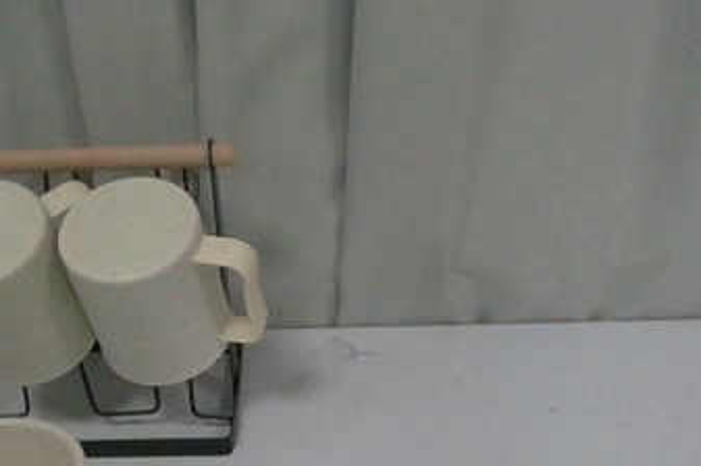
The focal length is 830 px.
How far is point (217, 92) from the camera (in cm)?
50.6
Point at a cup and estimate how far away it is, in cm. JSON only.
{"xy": [140, 254], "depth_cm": 41.5}
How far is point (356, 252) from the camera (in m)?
0.586
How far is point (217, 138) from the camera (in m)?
0.525
